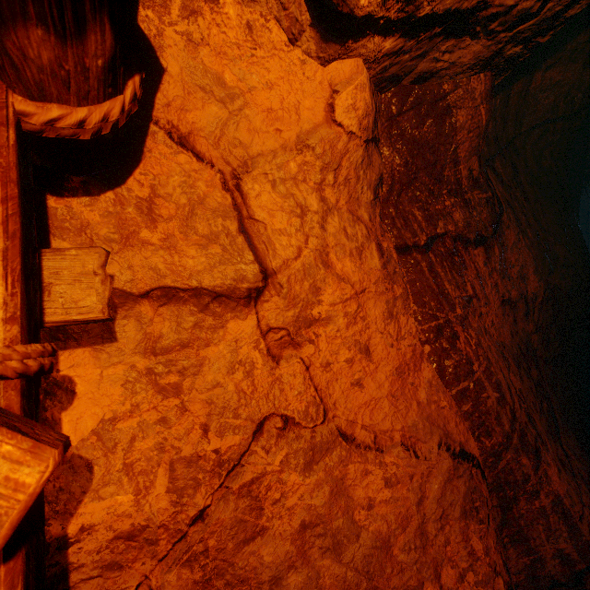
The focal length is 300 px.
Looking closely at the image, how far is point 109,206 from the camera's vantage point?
4.36ft

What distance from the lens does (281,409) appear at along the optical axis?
1577mm

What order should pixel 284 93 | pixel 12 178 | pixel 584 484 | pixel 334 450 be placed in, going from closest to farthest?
pixel 12 178 < pixel 284 93 < pixel 334 450 < pixel 584 484

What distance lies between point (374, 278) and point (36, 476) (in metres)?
1.77

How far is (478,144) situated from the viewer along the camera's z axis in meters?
2.30

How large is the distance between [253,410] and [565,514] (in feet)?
8.11

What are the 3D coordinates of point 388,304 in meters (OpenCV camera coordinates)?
(0.62, 0.06, 1.97)

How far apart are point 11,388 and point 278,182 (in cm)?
138

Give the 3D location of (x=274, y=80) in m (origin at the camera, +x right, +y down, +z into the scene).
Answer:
(-0.11, -1.09, 1.50)

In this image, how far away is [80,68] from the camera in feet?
2.39

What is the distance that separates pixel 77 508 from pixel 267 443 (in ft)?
2.69

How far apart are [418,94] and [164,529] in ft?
9.59

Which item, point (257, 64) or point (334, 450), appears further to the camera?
point (334, 450)

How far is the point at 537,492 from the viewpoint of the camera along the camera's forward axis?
2131 millimetres

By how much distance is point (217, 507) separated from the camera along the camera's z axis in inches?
54.9

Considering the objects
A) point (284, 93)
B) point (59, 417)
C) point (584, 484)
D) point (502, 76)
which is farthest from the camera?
point (584, 484)

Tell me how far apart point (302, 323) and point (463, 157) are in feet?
6.14

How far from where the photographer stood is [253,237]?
1.56 metres

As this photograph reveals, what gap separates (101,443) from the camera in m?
1.26

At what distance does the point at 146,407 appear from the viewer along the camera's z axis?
131cm

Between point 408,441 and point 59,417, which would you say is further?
point 408,441

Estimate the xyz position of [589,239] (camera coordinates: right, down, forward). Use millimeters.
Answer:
(7699, -1458, 7711)

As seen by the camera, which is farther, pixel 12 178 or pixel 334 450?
pixel 334 450
